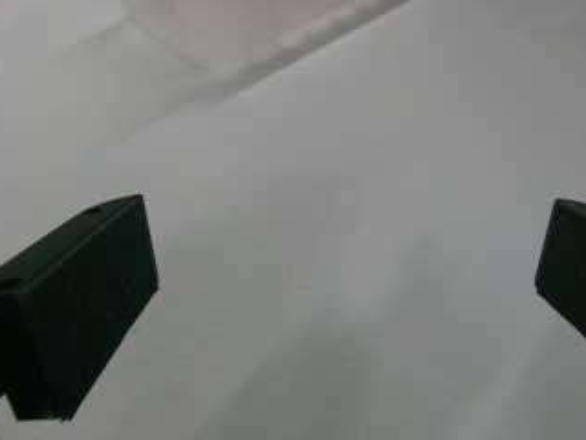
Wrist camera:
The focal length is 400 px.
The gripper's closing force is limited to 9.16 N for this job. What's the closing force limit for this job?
9.16 N
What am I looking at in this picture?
Two dark gripper fingers are held open over a plain whitish surface, with part of a pale, translucent-looking object at the top edge.
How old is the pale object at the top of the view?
The photo can't show how old it is.
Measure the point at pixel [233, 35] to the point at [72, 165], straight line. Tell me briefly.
Approximately 120 millimeters.
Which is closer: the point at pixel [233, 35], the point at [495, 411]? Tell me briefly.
The nearer one is the point at [495, 411].
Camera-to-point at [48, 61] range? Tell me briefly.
I'd estimate 285 millimeters.
